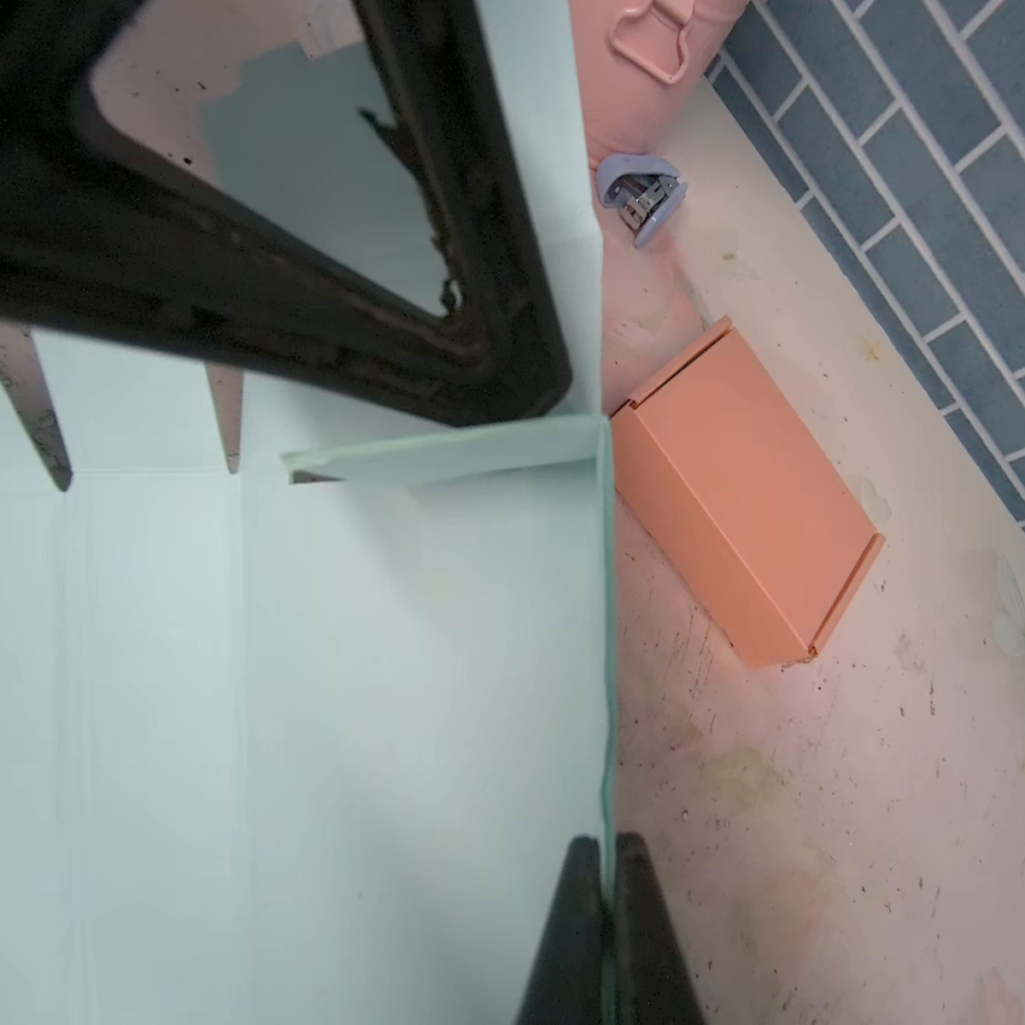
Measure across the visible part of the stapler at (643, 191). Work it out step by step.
Actual size ≈ 4.9 cm
Edge pixels: (613, 154), (666, 220)
Size in pixels = √((666 − 613)² + (220 − 154)²) = 85 px
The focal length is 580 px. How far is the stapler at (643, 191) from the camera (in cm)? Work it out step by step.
Depth = focal length × actual size ÷ size in pixels = 580 × 4.9 ÷ 85 = 33.4 cm
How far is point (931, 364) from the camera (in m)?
0.517
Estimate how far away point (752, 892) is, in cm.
28.1
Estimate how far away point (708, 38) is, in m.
0.308
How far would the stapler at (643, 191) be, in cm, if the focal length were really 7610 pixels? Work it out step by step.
Depth = focal length × actual size ÷ size in pixels = 7610 × 4.9 ÷ 85 = 438.7 cm
